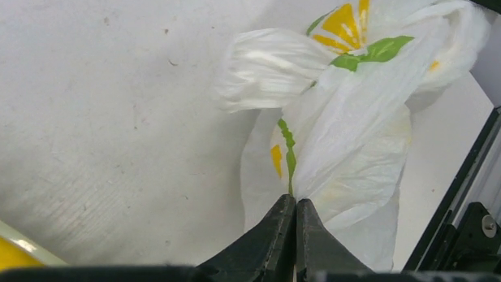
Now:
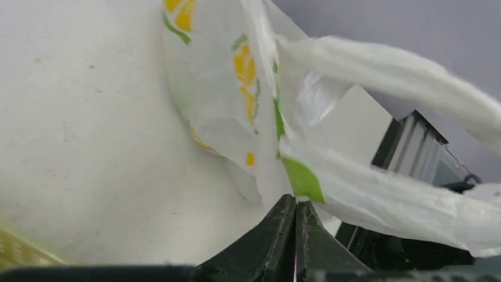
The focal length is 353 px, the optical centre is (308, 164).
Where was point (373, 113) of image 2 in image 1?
[474, 101]
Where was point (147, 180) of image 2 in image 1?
[221, 180]
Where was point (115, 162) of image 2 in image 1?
[188, 157]
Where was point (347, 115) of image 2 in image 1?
[445, 103]
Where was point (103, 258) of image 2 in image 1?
hidden
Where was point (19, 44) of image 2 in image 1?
out of view
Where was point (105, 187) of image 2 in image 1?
[177, 187]
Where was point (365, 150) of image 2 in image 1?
[458, 148]
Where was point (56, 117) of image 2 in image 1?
[125, 98]
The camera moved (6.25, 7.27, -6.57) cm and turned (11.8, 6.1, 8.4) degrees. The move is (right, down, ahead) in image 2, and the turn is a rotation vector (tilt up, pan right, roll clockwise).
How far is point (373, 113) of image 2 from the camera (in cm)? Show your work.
Same point in image 1: (474, 101)
Lens distortion: small
Corrected for the turn = (474, 101) rotated by (-11.8, -6.1, -8.4) degrees = (422, 156)
Parallax in x = 422 - 373 = 49 px
Pixels from centre = 422 - 308 = 114 px
Depth = (focal length · move right - pixels from centre · move ahead) / parallax = (353 · 6.25 - 114 · (-6.57)) / 49 = (2206.25 - (-748.98)) / 49 = 2955.23 / 49 = 60.3 cm
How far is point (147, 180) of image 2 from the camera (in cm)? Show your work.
Same point in image 1: (221, 180)
Lens distortion: small
Corrected for the turn = (221, 180) rotated by (-11.8, -6.1, -8.4) degrees = (185, 273)
Parallax in y = 273 - 180 = 93 px
Pixels from centre = 273 - 164 = 109 px
Depth = (focal length · move down - pixels from centre · move ahead) / parallax = (353 · 7.27 - 109 · (-6.57)) / 93 = (2566.31 - (-716.13)) / 93 = 3282.44 / 93 = 35.3 cm
